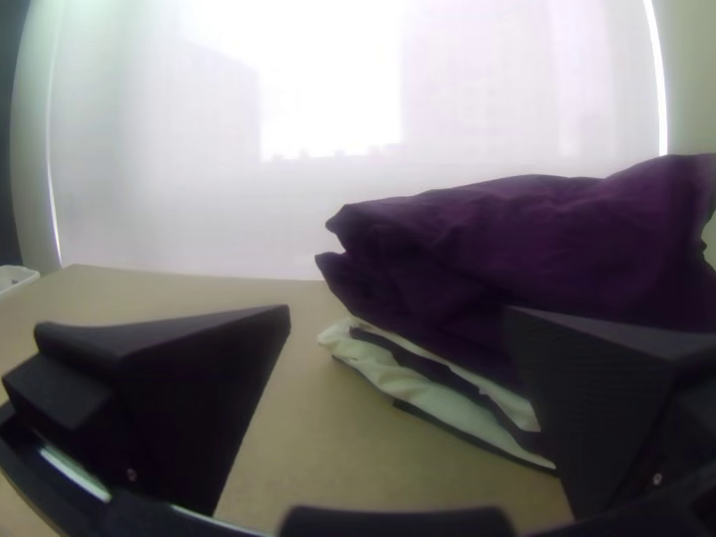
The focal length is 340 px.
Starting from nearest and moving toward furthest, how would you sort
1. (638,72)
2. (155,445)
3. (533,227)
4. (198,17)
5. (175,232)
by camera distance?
(155,445) → (533,227) → (638,72) → (198,17) → (175,232)

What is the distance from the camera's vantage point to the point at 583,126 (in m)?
0.536

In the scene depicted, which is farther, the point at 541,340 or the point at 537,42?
the point at 537,42

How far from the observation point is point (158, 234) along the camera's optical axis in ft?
2.604

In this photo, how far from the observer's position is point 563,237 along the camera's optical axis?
0.178 meters

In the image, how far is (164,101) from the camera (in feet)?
2.189

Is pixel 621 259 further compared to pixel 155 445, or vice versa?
pixel 621 259

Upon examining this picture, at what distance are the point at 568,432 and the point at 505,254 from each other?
0.475ft

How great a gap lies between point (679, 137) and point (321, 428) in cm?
89.5

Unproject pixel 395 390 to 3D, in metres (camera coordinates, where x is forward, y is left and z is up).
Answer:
(0.270, -0.029, -0.102)

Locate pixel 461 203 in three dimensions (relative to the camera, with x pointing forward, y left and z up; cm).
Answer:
(25.0, -7.9, 4.9)

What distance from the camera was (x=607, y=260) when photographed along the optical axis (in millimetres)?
152

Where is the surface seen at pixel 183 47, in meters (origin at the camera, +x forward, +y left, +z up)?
(0.613, 0.442, 0.505)

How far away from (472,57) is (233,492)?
72.6 cm

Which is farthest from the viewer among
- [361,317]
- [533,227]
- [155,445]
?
[361,317]

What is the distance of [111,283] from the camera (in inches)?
23.19

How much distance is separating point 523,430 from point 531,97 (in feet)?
1.993

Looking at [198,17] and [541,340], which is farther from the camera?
[198,17]

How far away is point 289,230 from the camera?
72.3 centimetres

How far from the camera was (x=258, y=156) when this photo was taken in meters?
0.679

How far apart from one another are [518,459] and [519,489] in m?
0.027

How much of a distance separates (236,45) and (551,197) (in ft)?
2.318

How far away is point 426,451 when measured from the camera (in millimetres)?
226
